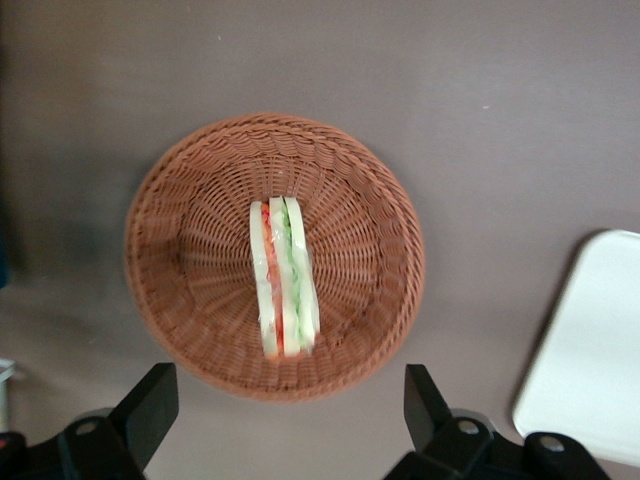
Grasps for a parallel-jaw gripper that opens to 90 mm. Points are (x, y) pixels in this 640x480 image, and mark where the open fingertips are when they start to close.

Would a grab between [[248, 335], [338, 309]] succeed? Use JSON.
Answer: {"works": true}

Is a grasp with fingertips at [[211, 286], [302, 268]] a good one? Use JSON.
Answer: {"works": false, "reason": "slips"}

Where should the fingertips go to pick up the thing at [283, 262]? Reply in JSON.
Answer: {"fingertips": [[248, 288], [322, 277]]}

